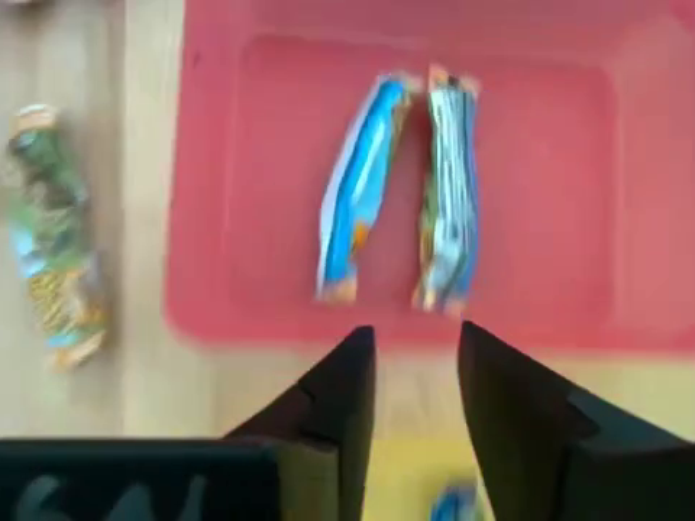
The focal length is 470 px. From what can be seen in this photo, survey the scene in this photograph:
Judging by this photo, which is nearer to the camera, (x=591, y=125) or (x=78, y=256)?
(x=78, y=256)

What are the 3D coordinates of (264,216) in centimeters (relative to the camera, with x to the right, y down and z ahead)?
(-4.5, -2.4, 26.1)

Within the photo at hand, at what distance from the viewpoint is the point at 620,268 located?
0.26 meters

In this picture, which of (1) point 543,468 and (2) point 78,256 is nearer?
(1) point 543,468

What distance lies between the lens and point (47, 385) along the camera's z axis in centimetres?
25.0

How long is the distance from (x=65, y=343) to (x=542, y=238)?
10.48 inches

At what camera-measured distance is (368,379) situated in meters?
0.08

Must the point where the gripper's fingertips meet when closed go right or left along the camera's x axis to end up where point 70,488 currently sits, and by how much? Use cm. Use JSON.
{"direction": "left", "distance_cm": 3.7}

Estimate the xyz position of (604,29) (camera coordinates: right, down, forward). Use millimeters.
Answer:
(139, -125, 245)

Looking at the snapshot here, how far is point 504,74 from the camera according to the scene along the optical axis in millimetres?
273

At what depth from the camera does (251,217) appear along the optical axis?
0.855 feet

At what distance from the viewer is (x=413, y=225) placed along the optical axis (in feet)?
0.87

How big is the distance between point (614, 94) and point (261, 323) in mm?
249

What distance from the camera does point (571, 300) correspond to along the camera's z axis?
265 millimetres

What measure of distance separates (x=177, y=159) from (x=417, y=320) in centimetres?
14.8

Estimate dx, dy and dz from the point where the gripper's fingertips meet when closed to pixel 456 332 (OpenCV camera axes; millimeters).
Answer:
(44, 20, 145)

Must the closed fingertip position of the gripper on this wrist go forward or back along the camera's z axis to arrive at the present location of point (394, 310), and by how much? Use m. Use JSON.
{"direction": "forward", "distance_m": 0.151}

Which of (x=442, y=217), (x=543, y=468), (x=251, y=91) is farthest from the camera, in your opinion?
(x=251, y=91)

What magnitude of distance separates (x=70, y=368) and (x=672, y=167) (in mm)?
329

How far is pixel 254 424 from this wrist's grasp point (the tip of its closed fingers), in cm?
5.4

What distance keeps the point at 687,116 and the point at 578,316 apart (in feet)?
0.39

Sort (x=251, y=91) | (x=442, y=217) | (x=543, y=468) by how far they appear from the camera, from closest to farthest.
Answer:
(x=543, y=468) → (x=442, y=217) → (x=251, y=91)

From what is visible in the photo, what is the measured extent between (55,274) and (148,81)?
11.4 cm

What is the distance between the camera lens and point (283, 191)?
10.34 inches

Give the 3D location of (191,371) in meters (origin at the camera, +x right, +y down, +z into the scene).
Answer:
(-0.083, 0.059, 0.254)

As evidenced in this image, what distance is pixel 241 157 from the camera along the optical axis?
0.26 m

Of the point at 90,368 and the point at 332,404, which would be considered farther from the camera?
the point at 90,368
